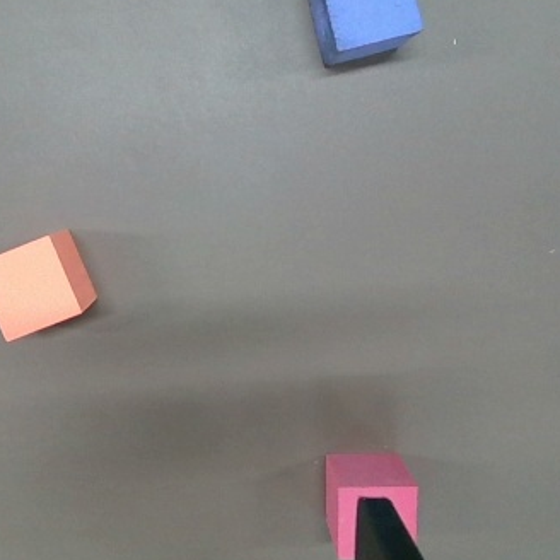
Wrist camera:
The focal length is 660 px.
The orange cube located at (x=38, y=287) appears at a camera distance of 465 mm.
To line the gripper up with the orange cube located at (x=38, y=287), it should move 107 mm to the left and 18 mm up.
